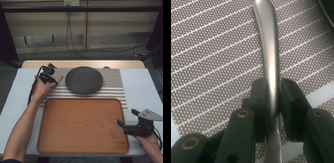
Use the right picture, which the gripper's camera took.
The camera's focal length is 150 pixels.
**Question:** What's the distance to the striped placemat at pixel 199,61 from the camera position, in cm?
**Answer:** Maybe 11.5 cm.

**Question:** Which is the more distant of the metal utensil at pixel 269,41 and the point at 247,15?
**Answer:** The point at 247,15, by depth.

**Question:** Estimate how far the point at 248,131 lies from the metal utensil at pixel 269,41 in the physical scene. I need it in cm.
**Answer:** ~6.5 cm

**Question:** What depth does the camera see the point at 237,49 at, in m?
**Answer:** It's roughly 0.117 m from the lens.

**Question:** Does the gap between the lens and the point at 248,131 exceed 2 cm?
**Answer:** Yes.

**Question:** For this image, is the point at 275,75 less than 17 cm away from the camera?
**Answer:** Yes.

